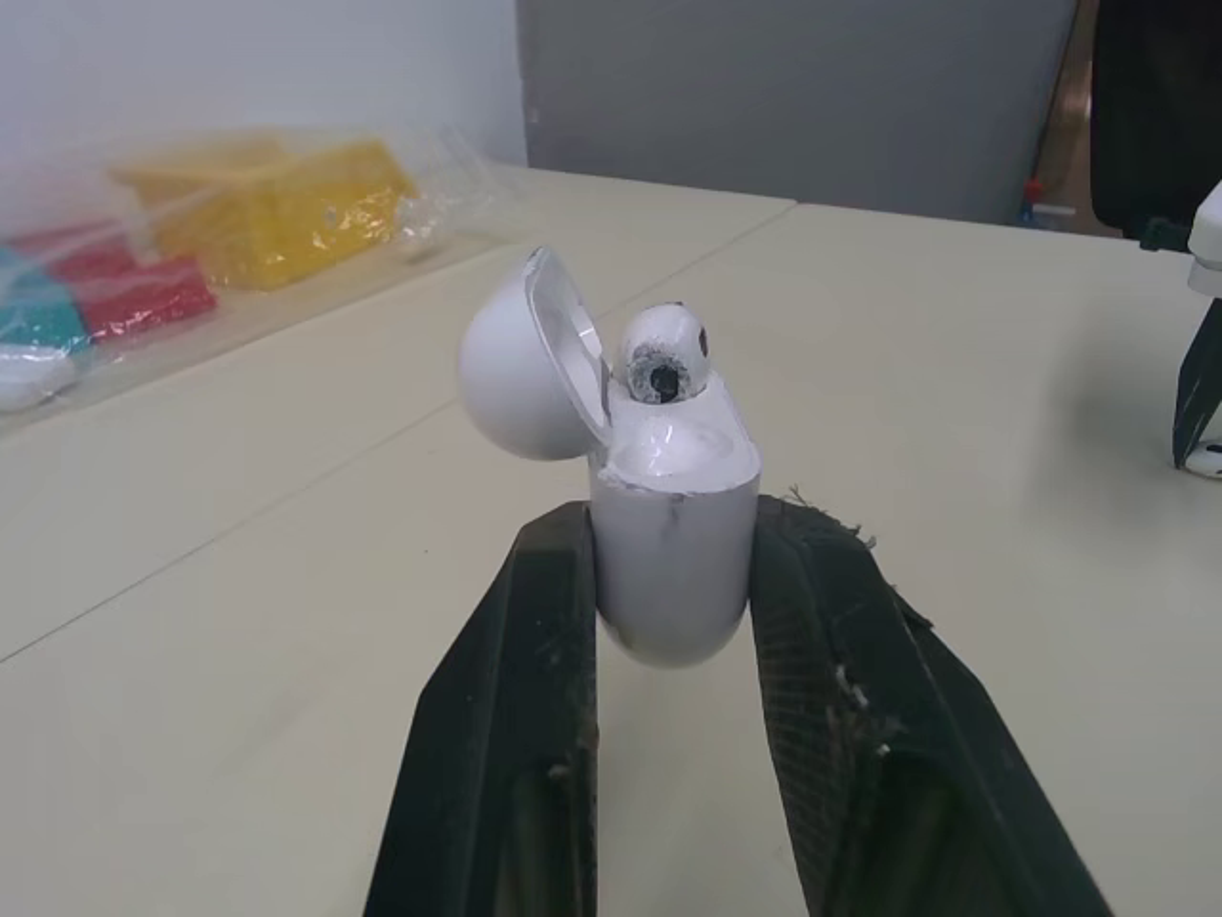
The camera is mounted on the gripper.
**Question:** width of the white earbud near (663, 352)? Report lengths in centimetres. Round it.
**Answer:** 1 cm

**Question:** For this image, determine the depth of the white earbud near (663, 352). Report lengths in centimetres. Round it.
**Answer:** 8 cm

**Question:** With the gripper opened to 3 cm, will the lid near (531, 371) fit between the fingers? (yes/no)
**Answer:** yes

**Question:** I'd like the distance from the camera to the lid near (531, 371). Report lengths in centimetres. Round it.
**Answer:** 8 cm

